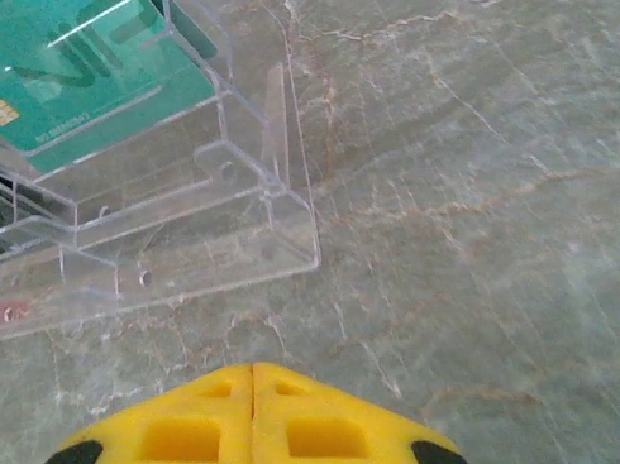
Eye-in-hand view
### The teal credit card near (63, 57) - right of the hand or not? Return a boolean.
false

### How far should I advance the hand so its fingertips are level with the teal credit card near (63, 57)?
8.8cm

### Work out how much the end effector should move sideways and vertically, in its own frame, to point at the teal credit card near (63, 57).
6.0cm to the left; 4.6cm up

